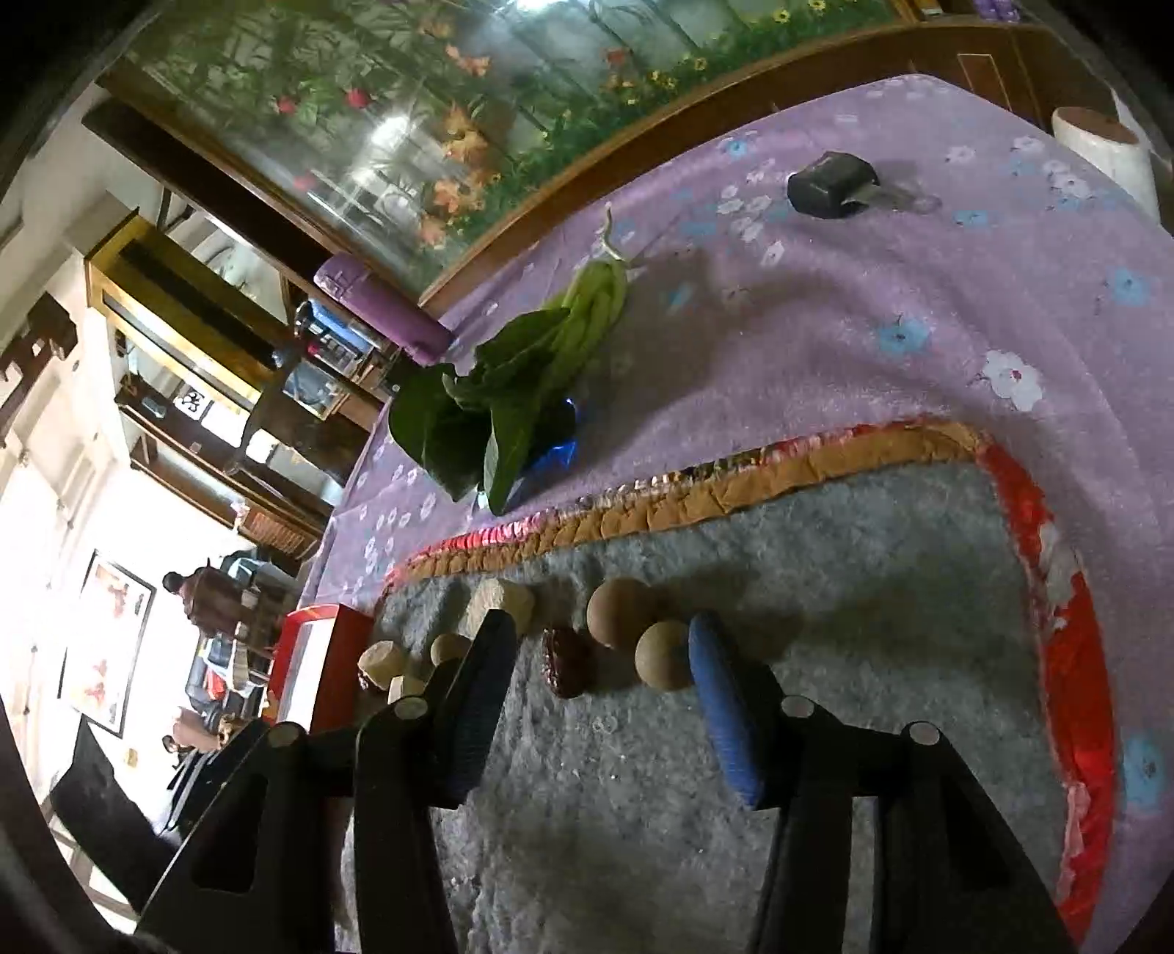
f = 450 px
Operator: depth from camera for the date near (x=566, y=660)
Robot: 160 mm
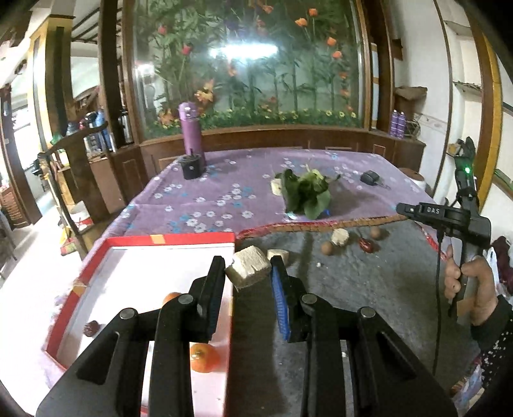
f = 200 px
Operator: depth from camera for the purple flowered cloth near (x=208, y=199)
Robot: 462 mm
